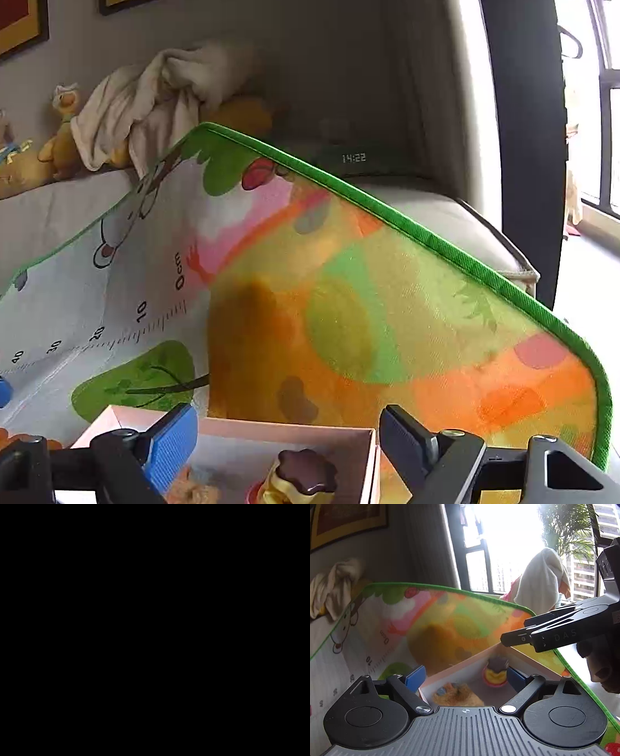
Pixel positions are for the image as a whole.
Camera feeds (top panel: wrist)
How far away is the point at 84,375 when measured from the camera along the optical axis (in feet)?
1.463

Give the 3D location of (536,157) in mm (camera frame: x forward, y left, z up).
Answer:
(827, -504, 224)

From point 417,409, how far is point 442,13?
1.777 ft

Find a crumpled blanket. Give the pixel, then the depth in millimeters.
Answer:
[162, 95], 865 millimeters

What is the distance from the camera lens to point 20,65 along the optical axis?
1087 millimetres

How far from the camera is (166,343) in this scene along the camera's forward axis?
1.490 ft

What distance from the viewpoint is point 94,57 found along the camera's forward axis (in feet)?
3.539

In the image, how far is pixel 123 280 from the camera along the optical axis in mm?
583

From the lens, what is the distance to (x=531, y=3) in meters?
0.717

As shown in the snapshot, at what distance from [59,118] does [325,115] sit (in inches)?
32.93

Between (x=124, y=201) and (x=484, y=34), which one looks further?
(x=124, y=201)

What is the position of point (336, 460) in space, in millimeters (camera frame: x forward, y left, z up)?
(226, -17, -121)

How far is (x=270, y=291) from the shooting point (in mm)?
347

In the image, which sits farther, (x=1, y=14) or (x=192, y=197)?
(x=1, y=14)

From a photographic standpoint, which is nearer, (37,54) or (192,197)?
(192,197)

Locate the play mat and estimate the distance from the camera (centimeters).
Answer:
[394, 327], 28.8 centimeters

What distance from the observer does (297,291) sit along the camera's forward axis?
0.333 m

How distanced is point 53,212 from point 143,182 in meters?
0.572

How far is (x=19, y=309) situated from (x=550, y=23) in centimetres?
128.3
